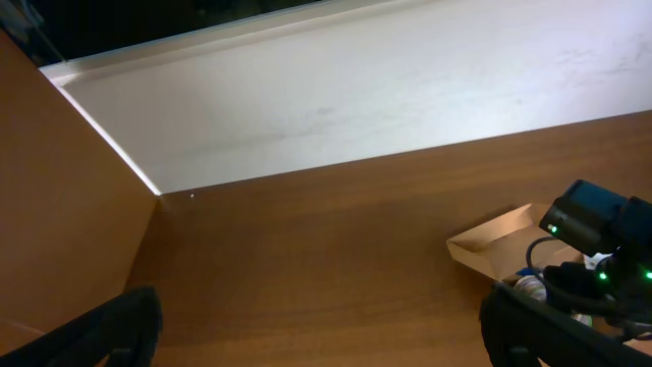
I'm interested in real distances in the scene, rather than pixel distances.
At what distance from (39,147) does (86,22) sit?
10.09 inches

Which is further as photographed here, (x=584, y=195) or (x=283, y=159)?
(x=283, y=159)

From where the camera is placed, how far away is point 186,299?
0.700m

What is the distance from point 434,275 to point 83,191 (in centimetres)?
74.0

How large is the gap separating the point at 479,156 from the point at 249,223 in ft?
1.932

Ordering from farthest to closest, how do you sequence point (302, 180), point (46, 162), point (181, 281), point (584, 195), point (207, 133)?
point (302, 180), point (207, 133), point (181, 281), point (46, 162), point (584, 195)

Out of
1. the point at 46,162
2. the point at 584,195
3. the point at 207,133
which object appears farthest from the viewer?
the point at 207,133

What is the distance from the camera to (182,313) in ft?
2.233

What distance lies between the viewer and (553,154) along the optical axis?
2.536ft

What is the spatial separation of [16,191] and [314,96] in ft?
1.868

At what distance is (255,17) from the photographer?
25.14 inches

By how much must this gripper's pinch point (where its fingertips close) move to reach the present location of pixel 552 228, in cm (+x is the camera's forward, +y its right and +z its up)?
(27.2, 25.3, -1.6)

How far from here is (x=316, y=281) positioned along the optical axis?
67.3cm

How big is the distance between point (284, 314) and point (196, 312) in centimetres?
19.2

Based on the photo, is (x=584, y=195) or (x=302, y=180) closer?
(x=584, y=195)

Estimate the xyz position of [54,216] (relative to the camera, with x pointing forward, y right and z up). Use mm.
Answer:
(615, -514, -61)

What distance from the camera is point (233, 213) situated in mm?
840

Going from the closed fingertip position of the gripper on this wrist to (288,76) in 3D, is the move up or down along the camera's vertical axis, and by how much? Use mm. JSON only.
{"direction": "up", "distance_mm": 260}

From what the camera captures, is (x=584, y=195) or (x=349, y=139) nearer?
(x=584, y=195)

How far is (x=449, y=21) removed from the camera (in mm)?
629

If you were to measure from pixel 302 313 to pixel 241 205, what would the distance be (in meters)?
0.337

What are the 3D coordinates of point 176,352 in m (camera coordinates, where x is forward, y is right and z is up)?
(0.630, -0.290, -0.323)

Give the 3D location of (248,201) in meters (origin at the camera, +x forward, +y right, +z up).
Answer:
(0.858, -0.206, -0.045)

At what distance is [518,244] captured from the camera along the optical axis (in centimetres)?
61.5

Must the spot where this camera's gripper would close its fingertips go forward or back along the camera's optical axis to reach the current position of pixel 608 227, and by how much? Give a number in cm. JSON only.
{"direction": "forward", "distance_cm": 23.0}

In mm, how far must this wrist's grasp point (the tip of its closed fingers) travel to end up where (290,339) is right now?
573

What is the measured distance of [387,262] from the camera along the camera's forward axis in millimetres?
672
